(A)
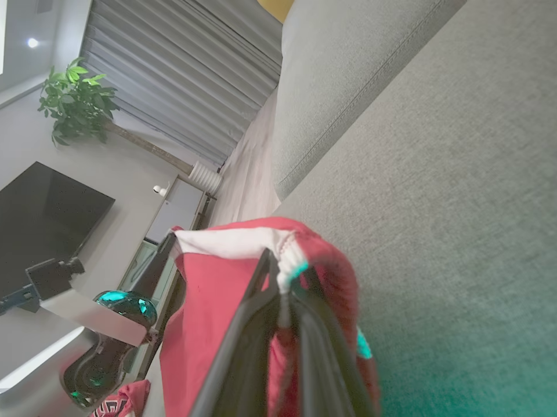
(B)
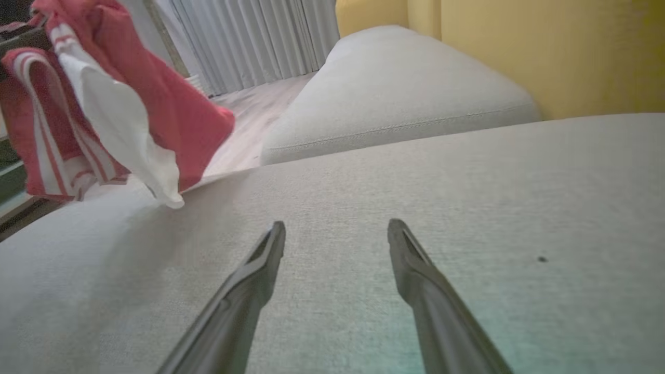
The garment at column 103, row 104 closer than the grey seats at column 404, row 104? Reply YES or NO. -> YES
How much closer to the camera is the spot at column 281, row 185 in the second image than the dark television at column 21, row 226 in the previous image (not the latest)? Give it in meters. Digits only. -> 1.82
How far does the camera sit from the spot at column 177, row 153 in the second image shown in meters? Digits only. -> 0.25
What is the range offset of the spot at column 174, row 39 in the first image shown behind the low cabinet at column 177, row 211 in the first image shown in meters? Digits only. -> 0.53
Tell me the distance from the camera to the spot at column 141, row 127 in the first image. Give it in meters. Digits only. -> 3.79
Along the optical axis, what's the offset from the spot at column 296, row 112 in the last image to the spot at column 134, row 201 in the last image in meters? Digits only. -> -0.25
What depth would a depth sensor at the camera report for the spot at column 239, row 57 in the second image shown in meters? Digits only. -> 3.35
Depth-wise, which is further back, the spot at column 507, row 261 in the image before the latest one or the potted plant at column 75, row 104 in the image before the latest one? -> potted plant at column 75, row 104 in the image before the latest one
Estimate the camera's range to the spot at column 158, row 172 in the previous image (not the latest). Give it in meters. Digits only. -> 3.43
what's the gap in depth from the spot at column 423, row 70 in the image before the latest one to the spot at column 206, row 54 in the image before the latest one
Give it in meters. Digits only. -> 3.15
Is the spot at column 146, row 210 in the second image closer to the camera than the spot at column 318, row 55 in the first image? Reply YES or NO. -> YES
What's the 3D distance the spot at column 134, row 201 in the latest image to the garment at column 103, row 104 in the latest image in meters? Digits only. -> 0.22
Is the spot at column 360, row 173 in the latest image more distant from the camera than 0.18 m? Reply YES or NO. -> YES
